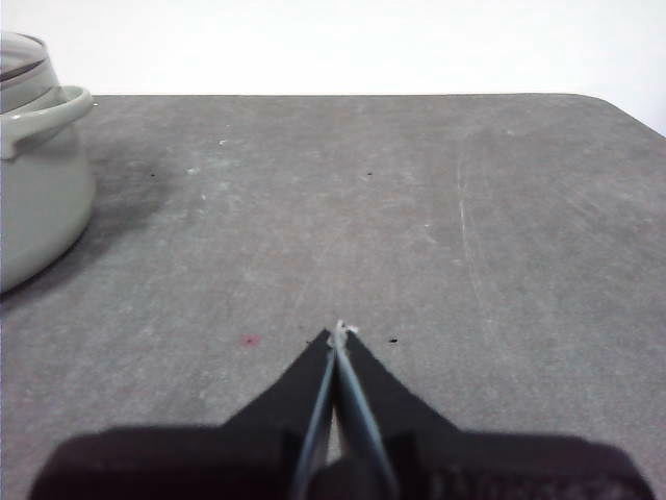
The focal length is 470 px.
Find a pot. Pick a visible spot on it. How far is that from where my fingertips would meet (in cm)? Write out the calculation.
Where the fingertips would meet: pixel (345, 361), depth ≈ 12.3 cm
Pot: pixel (47, 176), depth ≈ 30.9 cm
Forward = object depth - fingertip depth = 30.9 - 12.3 = 18.6 cm
Right of the fingertips ≈ -19.3 cm
Down from the fingertips ≈ -7.7 cm
Distance = √(forward² + right² + down²) = √(18.6² + (-19.3)² + (-7.7)²) = 27.9 cm
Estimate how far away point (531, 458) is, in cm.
5.4
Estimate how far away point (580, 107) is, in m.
0.68
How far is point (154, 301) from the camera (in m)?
0.32
